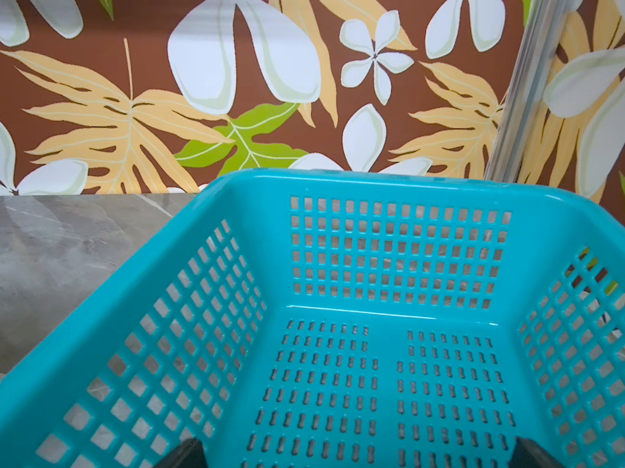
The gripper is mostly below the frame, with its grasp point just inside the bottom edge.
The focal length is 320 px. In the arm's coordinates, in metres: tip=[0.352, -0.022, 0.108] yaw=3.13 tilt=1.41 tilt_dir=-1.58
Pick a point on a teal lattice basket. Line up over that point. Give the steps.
Teal lattice basket: at (395, 190)
Where the gripper would land: below the image
Offset right in the image: about 0.026 m
Offset up in the image: about 0.175 m
Image right, in the arm's axes = (cos(yaw), sin(yaw)) = (cos(3.13), sin(3.13)) = (-1.000, 0.012)
Image up, in the arm's axes = (-sin(yaw), cos(yaw)) = (-0.012, -1.000)
Move = offset right * image right + offset up * image up = 0.026 * (-1.000, 0.012) + 0.175 * (-0.012, -1.000) = (-0.028, -0.175) m
New position = tip + move = (0.352, -0.022) + (-0.028, -0.175) = (0.324, -0.197) m
Distance to move = sqrt((-0.028)^2 + (-0.175)^2) = 0.177 m
Already lined up (within 0.02 m)? 0.177 >= 0.02, so no
